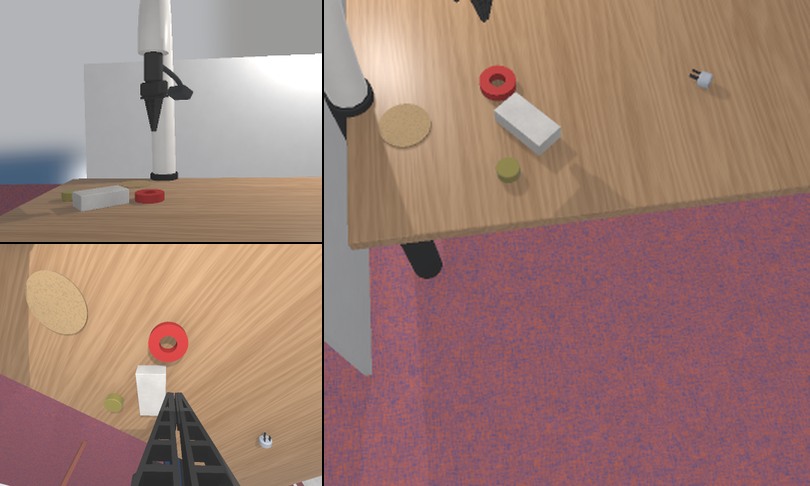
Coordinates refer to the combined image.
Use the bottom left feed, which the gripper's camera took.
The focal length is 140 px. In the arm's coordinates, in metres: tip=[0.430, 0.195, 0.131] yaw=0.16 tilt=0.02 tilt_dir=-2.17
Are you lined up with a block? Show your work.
Block: pixel (150, 388)
Going straight down, the gripper lands at: (168, 332)
Gap right in the image ≈ -0.033 m
Gap up in the image ≈ -0.105 m
Image right, in the arm's axes = (cos(yaw), sin(yaw)) = (cos(0.16), sin(0.16)) = (0.987, 0.159)
Image up, in the arm's axes = (-sin(yaw), cos(yaw)) = (-0.159, 0.987)
Move = gap right × image right + gap up × image up = -0.033 × (0.987, 0.159) + (-0.105) × (-0.159, 0.987) = (-0.016, -0.109) m
New position = tip + move = (0.430, 0.195) + (-0.016, -0.109) = (0.414, 0.086) m
Distance to move = √((-0.016)² + (-0.109)²) = 0.110 m
Lined up (within 0.02 m)? 0.110 ≥ 0.02, so no
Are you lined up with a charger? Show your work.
Charger: pixel (265, 440)
Going straight down, the gripper lands at: (168, 332)
Gap right in the image ≈ 0.279 m
Gap up in the image ≈ -0.291 m
Image right, in the arm's axes = (cos(yaw), sin(yaw)) = (cos(0.16), sin(0.16)) = (0.987, 0.159)
Image up, in the arm's axes = (-sin(yaw), cos(yaw)) = (-0.159, 0.987)
Move = gap right × image right + gap up × image up = 0.279 × (0.987, 0.159) + (-0.291) × (-0.159, 0.987) = (0.322, -0.243) m
New position = tip + move = (0.430, 0.195) + (0.322, -0.243) = (0.752, -0.048) m
Distance to move = √(0.322² + (-0.243)²) = 0.403 m
Lined up (within 0.02 m)? 0.403 ≥ 0.02, so no
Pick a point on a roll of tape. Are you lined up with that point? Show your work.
Roll of tape: pixel (172, 351)
Going straight down, the gripper lands at: (168, 332)
Gap right in the image ≈ 0.007 m
Gap up in the image ≈ -0.030 m
Image right, in the arm's axes = (cos(yaw), sin(yaw)) = (cos(0.16), sin(0.16)) = (0.987, 0.159)
Image up, in the arm's axes = (-sin(yaw), cos(yaw)) = (-0.159, 0.987)
Move = gap right × image right + gap up × image up = 0.007 × (0.987, 0.159) + (-0.030) × (-0.159, 0.987) = (0.012, -0.028) m
New position = tip + move = (0.430, 0.195) + (0.012, -0.028) = (0.442, 0.167) m
Distance to move = √(0.012² + (-0.028)²) = 0.030 m
Lined up (within 0.02 m)? 0.030 ≥ 0.02, so no
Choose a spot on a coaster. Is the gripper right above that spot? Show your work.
Coaster: pixel (56, 302)
Going straight down, the gripper lands at: (168, 332)
Gap right in the image ≈ -0.189 m
Gap up in the image ≈ 0.048 m
Image right, in the arm's axes = (cos(yaw), sin(yaw)) = (cos(0.16), sin(0.16)) = (0.987, 0.159)
Image up, in the arm's axes = (-sin(yaw), cos(yaw)) = (-0.159, 0.987)
Move = gap right × image right + gap up × image up = -0.189 × (0.987, 0.159) + 0.048 × (-0.159, 0.987) = (-0.194, 0.017) m
New position = tip + move = (0.430, 0.195) + (-0.194, 0.017) = (0.236, 0.212) m
Distance to move = √((-0.194)² + 0.017²) = 0.195 m
Lined up (within 0.02 m)? 0.195 ≥ 0.02, so no
